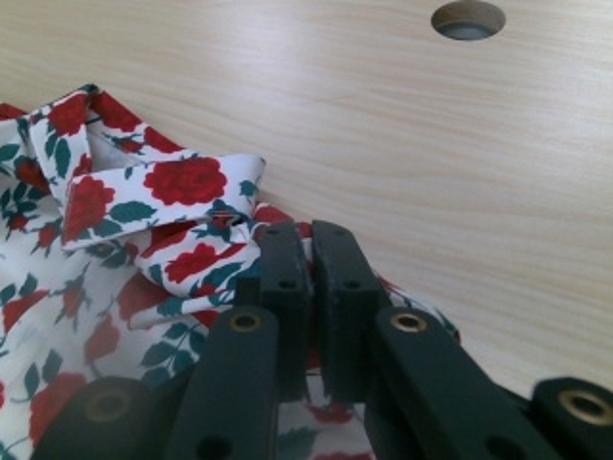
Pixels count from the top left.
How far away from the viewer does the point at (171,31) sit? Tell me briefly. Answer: Looks like 35 centimeters.
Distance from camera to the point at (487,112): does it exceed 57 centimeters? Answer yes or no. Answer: no
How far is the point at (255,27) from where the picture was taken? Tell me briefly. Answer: Around 34 centimeters.
